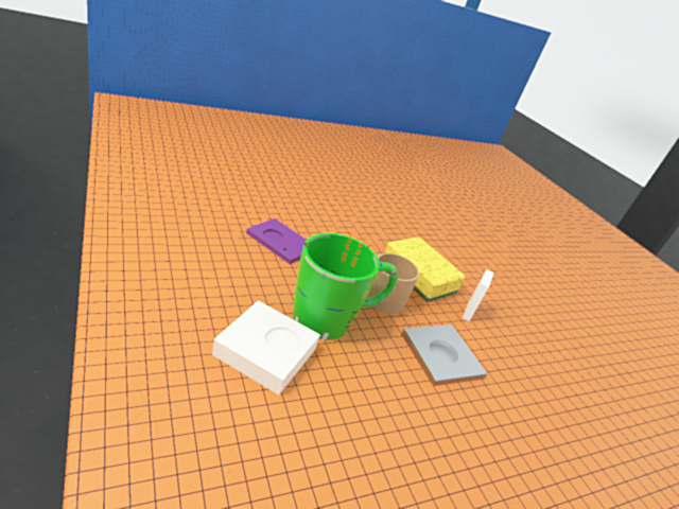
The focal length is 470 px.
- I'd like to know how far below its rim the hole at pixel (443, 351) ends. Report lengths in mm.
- 6 millimeters
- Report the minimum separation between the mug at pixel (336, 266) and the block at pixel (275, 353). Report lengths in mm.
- 10 millimeters
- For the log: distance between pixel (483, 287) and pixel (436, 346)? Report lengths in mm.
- 96 millimeters
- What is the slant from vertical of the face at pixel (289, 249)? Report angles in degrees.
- 89°
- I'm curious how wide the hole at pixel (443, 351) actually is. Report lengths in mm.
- 35 millimeters
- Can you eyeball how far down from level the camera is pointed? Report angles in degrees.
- 33°
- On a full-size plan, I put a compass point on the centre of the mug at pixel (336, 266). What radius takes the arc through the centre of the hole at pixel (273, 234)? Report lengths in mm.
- 156 millimeters
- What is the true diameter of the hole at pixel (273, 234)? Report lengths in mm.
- 27 millimeters
